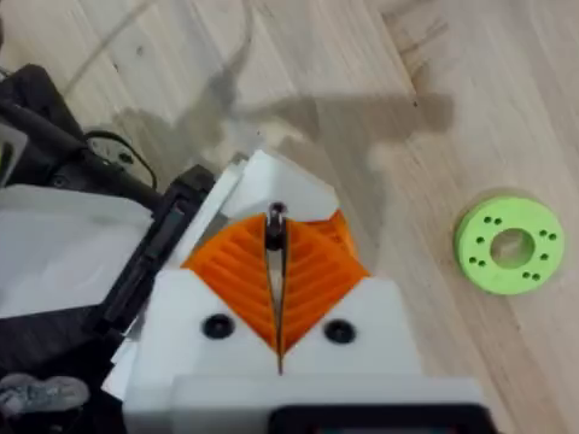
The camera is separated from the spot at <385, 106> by 390 mm.
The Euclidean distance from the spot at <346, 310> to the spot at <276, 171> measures 99 mm.
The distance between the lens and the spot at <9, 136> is 128 mm.
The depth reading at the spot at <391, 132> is 395 mm.
